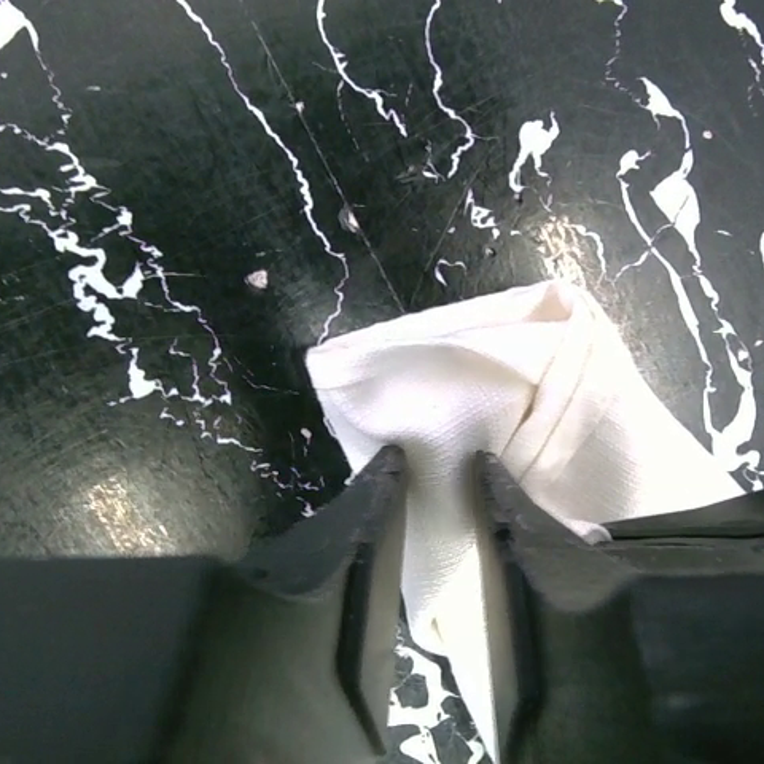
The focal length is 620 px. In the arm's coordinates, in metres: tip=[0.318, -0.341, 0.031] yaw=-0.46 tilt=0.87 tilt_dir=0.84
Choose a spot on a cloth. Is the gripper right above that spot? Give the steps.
Cloth: pixel (522, 374)
Where the gripper would land: (444, 468)
Offset right in the picture: about 0.017 m
Offset up in the picture: about 0.023 m
Picture right, in the arm's axes = (cos(yaw), sin(yaw)) = (cos(-0.46), sin(-0.46)) = (0.896, -0.444)
Picture up, in the arm's axes = (-sin(yaw), cos(yaw)) = (0.444, 0.896)
Move = offset right * picture right + offset up * picture up = 0.017 * (0.896, -0.444) + 0.023 * (0.444, 0.896) = (0.025, 0.013) m
New position = tip + move = (0.318, -0.341) + (0.025, 0.013) = (0.343, -0.328) m
Distance to move = sqrt(0.025^2 + 0.013^2) = 0.028 m
Lined up (within 0.02 m)? 0.028 >= 0.02, so no
